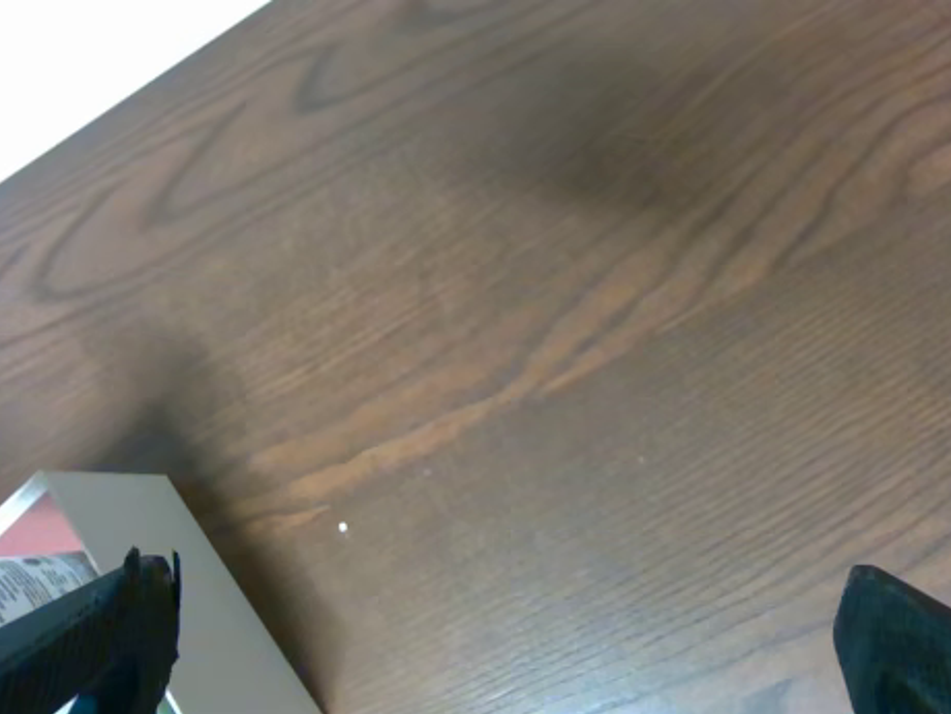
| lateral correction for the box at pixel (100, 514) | left |
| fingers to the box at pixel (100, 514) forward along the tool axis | 21.9 cm |
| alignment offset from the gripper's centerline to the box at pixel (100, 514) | left: 21.8 cm; down: 14.7 cm |
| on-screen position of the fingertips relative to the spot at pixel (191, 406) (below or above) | below |
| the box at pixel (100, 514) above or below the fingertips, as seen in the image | above |
